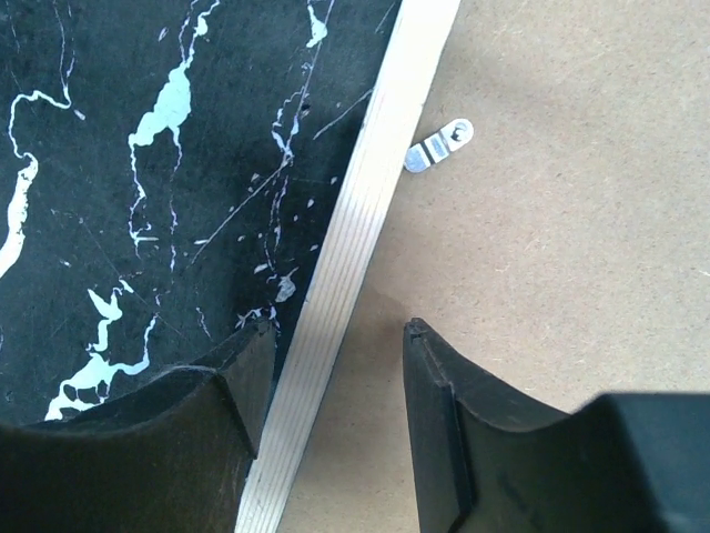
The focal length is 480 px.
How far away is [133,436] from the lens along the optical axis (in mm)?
55

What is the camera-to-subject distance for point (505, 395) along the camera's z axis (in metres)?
0.084

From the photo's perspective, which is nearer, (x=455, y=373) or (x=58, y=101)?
(x=455, y=373)

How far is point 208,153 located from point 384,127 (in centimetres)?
5.8

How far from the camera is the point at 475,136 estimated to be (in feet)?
0.475

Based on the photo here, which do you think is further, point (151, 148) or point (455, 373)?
point (151, 148)

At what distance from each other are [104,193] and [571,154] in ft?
0.488

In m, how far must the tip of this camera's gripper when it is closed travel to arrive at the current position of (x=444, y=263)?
0.040

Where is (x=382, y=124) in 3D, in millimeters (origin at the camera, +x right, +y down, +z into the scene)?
(8, -41, 139)

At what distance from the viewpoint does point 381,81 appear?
13.7 centimetres

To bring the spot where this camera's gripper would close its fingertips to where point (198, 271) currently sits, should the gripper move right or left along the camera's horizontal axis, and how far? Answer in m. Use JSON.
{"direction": "left", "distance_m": 0.047}

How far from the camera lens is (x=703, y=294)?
0.511 feet

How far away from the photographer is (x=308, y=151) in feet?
0.509

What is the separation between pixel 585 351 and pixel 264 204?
118mm

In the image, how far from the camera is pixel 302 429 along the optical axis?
16.0 cm

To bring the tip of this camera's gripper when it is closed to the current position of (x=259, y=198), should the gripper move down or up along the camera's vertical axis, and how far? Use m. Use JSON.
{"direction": "up", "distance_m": 0.041}

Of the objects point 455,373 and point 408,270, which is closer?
point 455,373

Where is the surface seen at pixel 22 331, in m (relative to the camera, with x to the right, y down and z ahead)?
(-0.116, 0.023, 0.167)

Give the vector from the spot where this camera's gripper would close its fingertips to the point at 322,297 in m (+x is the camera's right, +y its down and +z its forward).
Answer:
(-0.004, -0.010, 0.001)

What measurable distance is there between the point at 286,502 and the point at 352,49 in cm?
15.4

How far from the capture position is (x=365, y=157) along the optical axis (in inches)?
5.55

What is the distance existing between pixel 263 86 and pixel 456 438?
0.123 m

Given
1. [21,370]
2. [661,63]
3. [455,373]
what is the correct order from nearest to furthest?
[455,373] < [661,63] < [21,370]

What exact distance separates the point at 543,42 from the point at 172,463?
142 mm

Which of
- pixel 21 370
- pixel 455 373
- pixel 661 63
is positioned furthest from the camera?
pixel 21 370

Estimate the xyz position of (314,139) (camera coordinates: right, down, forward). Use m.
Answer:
(-0.013, -0.041, 0.154)

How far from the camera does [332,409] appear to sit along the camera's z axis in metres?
0.164
